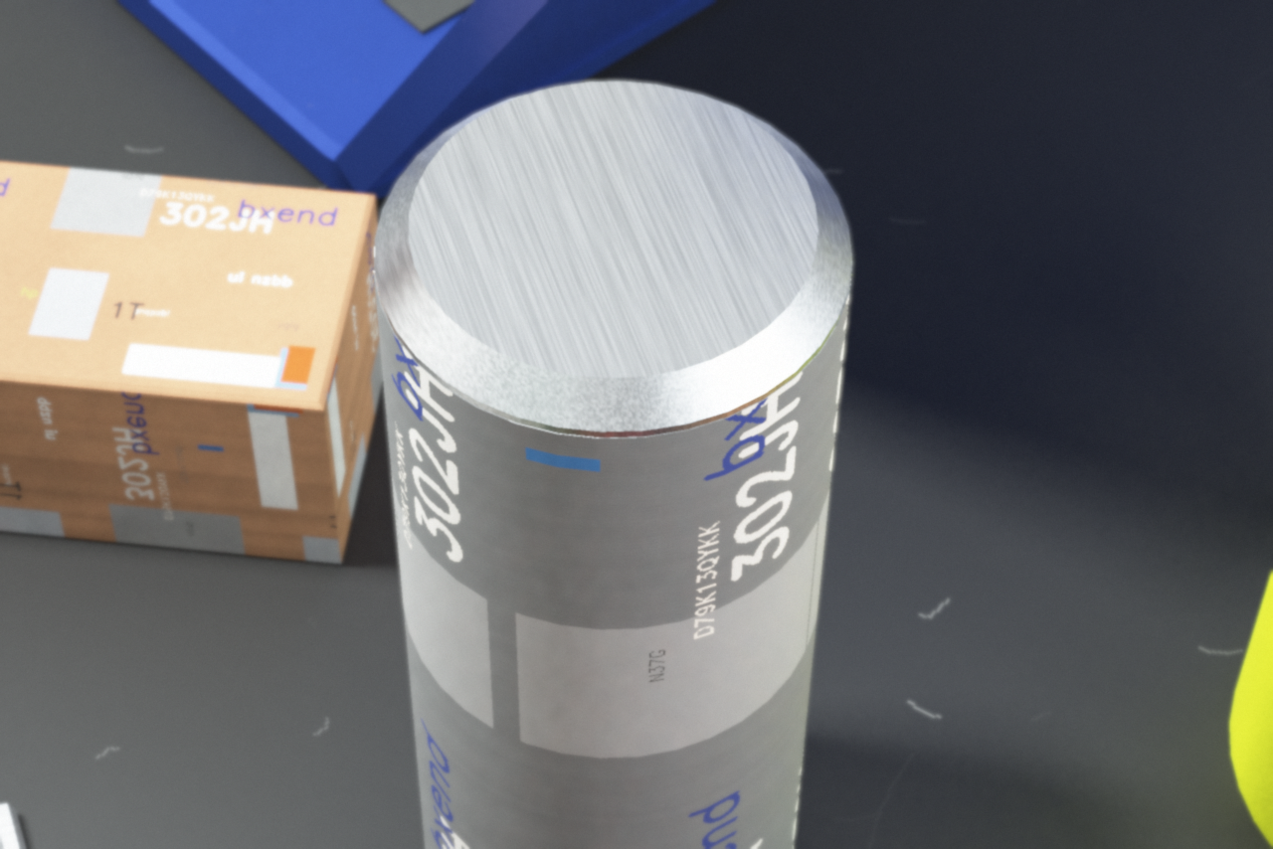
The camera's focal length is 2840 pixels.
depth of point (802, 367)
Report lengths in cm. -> approximately 30.4 cm
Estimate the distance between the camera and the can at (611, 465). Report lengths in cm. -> approximately 30.1 cm
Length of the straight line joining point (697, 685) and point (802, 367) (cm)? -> approximately 5.1 cm
